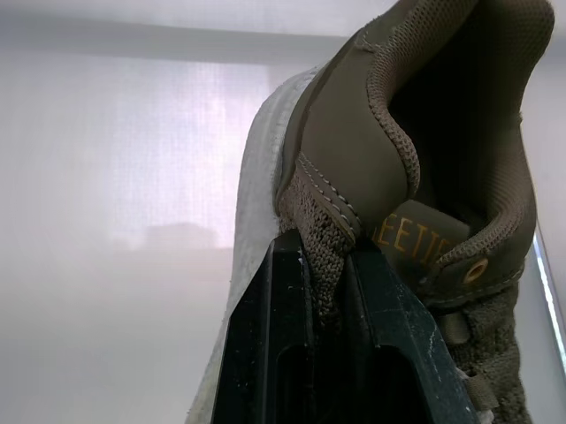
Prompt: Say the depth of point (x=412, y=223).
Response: roughly 3.8 in

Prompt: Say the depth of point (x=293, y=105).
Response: roughly 4.3 in

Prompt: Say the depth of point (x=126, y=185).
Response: roughly 23.0 in

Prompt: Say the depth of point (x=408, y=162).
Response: roughly 3.1 in

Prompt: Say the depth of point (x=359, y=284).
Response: roughly 2.8 in

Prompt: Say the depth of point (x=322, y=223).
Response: roughly 3.1 in

